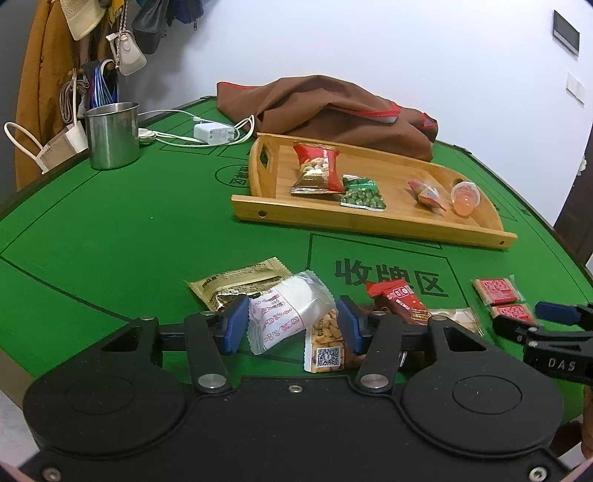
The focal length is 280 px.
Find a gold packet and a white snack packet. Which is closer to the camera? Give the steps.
Gold packet: at (237, 283), depth: about 19.0 cm
White snack packet: at (281, 315), depth: about 14.7 cm
Depths: 14.7 < 19.0
Answer: white snack packet
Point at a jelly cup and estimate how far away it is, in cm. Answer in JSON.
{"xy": [464, 198], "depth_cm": 34.3}
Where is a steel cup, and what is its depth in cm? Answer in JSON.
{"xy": [111, 135], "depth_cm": 31.8}
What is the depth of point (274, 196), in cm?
30.5
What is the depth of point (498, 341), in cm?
18.2
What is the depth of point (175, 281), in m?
0.198
